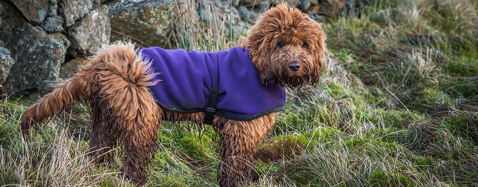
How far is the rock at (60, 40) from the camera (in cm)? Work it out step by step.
Endpoints: (49, 33), (67, 49)
Physical span ≈ 29.1 cm
Apparent span = √((67 − 49)² + (49 − 33)²) = 24 px
Focal length ≈ 330 px
Distance from the camera = focal length × physical span / apparent span = 330 × 29.1 / 24 = 400.1 cm
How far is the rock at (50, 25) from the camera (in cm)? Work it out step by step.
Endpoints: (39, 25), (62, 25)
Physical span ≈ 27.8 cm
Apparent span = 62 − 39 = 23 px
Distance from the camera = focal length × physical span / apparent span = 330 × 27.8 / 23 = 398.9 cm
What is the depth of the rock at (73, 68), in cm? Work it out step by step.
Endpoints: (58, 76), (87, 58)
Physical span ≈ 44.5 cm
Apparent span = √((87 − 58)² + (76 − 58)²) = 34 px
Distance from the camera = focal length × physical span / apparent span = 330 × 44.5 / 34 = 431.9 cm
